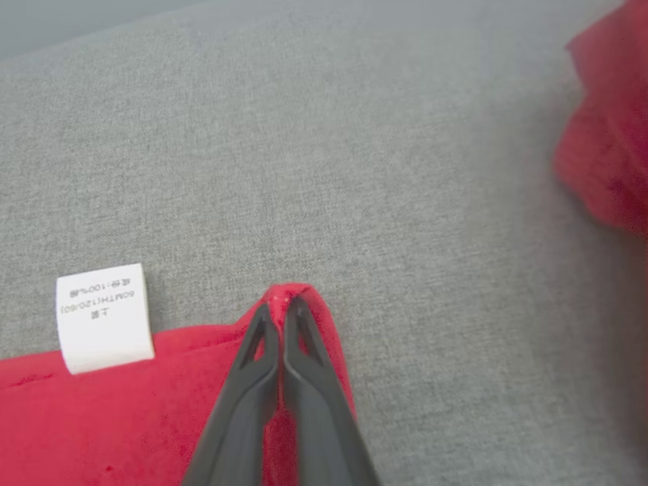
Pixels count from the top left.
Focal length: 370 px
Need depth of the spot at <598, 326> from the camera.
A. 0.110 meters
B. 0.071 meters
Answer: A.
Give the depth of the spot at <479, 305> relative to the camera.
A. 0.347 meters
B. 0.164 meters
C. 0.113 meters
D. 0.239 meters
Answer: C.
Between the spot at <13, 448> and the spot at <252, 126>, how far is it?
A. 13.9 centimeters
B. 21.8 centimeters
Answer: A.
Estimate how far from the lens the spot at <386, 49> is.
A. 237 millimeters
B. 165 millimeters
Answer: B.
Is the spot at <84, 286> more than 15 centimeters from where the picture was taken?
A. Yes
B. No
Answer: B.
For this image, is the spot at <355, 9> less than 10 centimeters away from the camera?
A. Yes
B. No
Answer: B.
